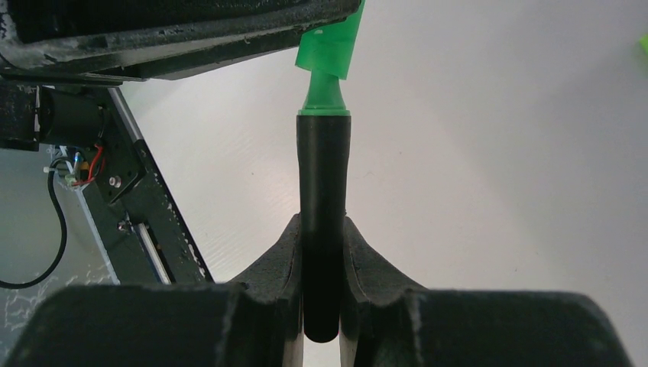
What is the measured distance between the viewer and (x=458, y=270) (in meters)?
0.254

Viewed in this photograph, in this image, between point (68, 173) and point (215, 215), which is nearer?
point (215, 215)

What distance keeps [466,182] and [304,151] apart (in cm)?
19.3

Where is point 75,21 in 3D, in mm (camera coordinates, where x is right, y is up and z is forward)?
(-59, 38, 76)

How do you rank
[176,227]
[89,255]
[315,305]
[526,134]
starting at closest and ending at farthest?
[315,305] < [526,134] < [176,227] < [89,255]

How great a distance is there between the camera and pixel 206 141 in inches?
13.83

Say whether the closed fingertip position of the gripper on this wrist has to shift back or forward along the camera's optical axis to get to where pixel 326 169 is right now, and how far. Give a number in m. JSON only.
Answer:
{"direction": "back", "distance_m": 0.053}

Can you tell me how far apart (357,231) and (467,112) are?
0.597 feet

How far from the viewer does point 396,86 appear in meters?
0.276

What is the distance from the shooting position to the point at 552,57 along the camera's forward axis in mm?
233

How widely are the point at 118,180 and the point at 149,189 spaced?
4.2 cm

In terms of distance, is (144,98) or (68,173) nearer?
(144,98)

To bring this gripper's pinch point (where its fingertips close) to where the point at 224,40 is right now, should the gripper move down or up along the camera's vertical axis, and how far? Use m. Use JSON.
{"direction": "up", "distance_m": 0.055}

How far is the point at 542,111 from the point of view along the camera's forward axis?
9.25 inches

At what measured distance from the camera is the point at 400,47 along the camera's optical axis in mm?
275

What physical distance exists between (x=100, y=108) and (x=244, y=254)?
0.257 m

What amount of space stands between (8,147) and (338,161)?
37.6cm

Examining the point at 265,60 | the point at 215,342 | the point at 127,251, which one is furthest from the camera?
the point at 127,251

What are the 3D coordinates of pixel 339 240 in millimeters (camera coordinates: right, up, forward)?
(4, -18, 104)

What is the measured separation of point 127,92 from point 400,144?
1.110 ft

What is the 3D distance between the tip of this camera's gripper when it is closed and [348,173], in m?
0.144

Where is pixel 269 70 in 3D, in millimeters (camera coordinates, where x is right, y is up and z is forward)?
(-56, 111, 323)

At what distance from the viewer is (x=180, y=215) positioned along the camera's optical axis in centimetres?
36.4

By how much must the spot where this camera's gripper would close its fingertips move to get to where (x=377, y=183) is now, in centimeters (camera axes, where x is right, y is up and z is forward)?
(4.4, 1.7, 13.1)

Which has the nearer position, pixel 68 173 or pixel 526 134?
pixel 526 134

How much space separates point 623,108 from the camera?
0.713 ft

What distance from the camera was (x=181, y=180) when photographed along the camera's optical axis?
36.3 centimetres
